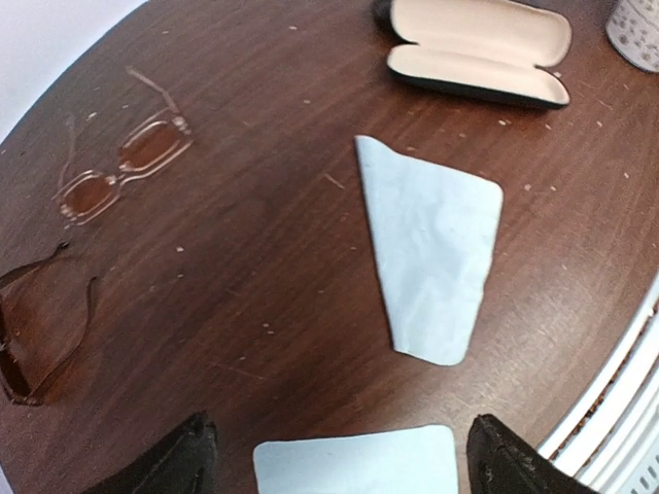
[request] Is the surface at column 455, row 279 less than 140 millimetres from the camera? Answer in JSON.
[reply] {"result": false}
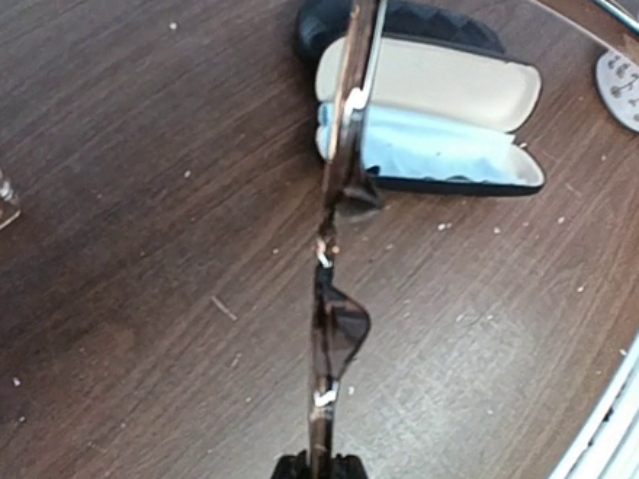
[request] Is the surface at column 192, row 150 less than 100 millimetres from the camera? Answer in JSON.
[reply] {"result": false}
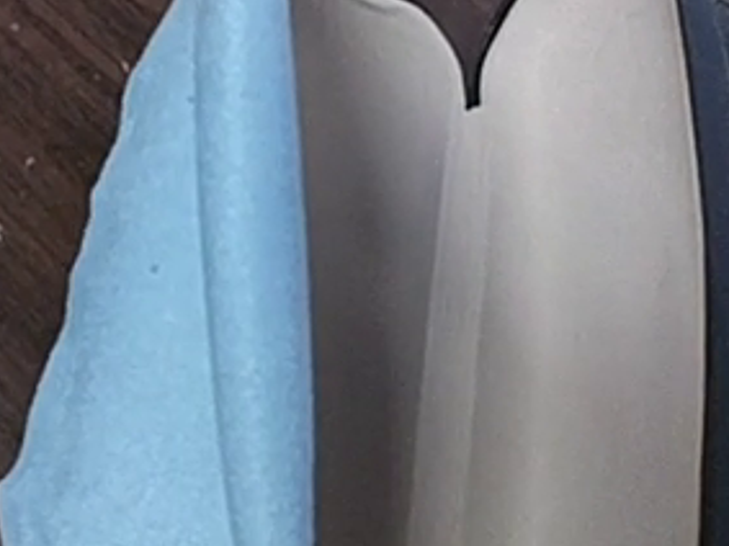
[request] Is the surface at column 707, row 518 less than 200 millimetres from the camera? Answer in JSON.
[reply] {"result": true}
